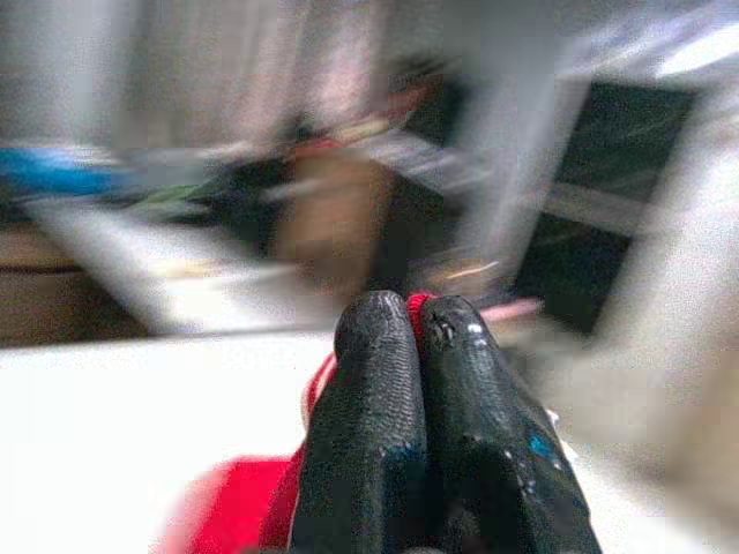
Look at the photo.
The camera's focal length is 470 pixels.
Question: Give the depth of pixel (151, 306) relative to the camera. Round it. Tell me briefly.
Answer: From where the picture was taken, pixel (151, 306) is about 31 inches away.

Question: distance camera pixel (456, 338)
Round it. Tell me briefly.
Answer: In camera coordinates, pixel (456, 338) has a depth of 3 inches.

Question: Depth estimate for pixel (410, 342), please. Round it. Tell me briefly.
Answer: The distance between the lens and pixel (410, 342) is 3 inches.

Question: Taking 1 inch as the threshold, is pixel (465, 352) beyond it from the camera? Return a boolean.
Answer: true

Question: Estimate the real-world distance between pixel (151, 306) and pixel (456, 338). Round it. Tell me briefly.
Answer: The distance from pixel (151, 306) to pixel (456, 338) is 32 inches.

